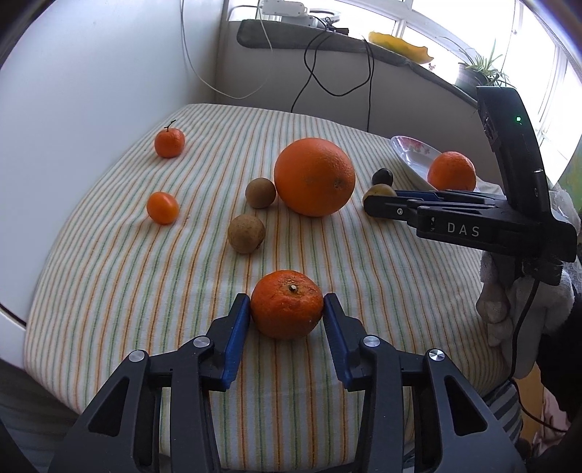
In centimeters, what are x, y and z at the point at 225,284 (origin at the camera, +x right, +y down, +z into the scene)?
(-3.8, 2.6, 13.4)

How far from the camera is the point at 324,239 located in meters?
0.173

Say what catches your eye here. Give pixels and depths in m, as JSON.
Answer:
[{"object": "kumquat", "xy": [163, 208], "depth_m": 0.149}, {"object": "mandarin", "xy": [287, 309], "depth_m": 0.100}, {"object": "stemmed tangerine", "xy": [170, 142], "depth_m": 0.205}]

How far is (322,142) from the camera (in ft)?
0.512

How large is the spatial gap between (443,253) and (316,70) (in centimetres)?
49.1

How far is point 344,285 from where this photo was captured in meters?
0.147

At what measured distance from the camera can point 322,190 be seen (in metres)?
0.152

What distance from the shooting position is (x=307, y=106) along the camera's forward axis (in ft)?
1.637

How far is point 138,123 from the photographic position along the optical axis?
8.89 inches

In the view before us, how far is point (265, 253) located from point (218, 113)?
0.285 m

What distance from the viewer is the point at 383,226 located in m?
0.195

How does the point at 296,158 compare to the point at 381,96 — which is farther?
the point at 381,96

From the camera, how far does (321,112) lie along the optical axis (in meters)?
0.510

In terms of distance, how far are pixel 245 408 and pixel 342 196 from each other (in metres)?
0.150

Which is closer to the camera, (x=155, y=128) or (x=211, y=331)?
(x=211, y=331)

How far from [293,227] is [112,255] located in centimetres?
14.4

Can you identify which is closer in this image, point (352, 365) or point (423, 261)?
point (352, 365)

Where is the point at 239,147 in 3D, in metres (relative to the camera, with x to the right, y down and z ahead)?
(-0.057, -0.113, 0.247)
